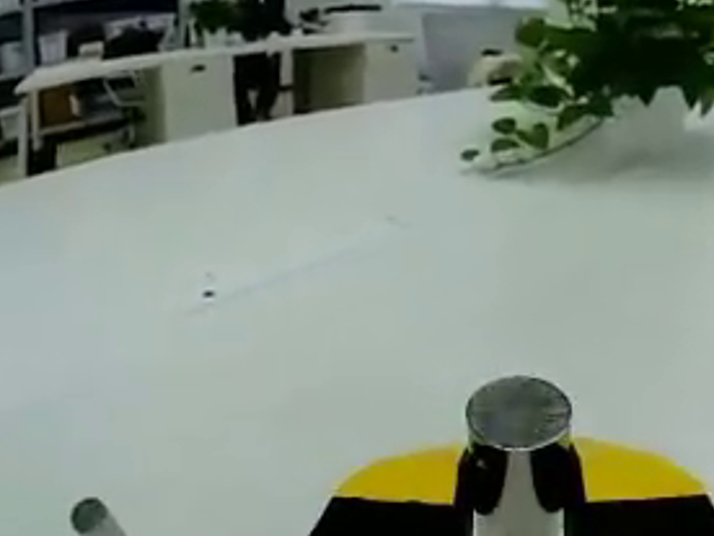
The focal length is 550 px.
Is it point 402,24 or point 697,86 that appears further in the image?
point 402,24

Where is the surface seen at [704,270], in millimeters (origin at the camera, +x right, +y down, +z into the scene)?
(326, 9, 444)

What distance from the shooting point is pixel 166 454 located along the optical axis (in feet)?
1.03

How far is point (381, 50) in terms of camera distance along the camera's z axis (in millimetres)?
2948

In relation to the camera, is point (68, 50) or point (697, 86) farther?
point (68, 50)

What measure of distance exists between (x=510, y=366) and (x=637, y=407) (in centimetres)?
9.2

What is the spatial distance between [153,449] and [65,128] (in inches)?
181.53

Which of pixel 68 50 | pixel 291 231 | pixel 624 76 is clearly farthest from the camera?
pixel 68 50

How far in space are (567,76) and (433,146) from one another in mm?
243

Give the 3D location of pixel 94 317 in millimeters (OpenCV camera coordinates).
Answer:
(-241, 48, 455)

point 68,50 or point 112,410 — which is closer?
point 112,410

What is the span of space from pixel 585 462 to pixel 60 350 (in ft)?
1.43

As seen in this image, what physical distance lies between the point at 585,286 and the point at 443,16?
1369 millimetres

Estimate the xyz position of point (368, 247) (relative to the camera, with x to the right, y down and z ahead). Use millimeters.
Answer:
(12, -20, 546)

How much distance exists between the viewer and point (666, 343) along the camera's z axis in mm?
361

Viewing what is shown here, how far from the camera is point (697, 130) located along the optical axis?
0.92 meters

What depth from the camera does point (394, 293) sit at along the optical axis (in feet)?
1.53

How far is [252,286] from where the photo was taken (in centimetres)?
49.2

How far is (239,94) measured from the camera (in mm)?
3395

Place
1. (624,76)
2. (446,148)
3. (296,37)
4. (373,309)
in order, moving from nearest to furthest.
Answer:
(373,309) < (624,76) < (446,148) < (296,37)

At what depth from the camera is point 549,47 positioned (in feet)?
2.30

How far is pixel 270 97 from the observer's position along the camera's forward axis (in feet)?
11.78

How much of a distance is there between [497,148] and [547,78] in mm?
146
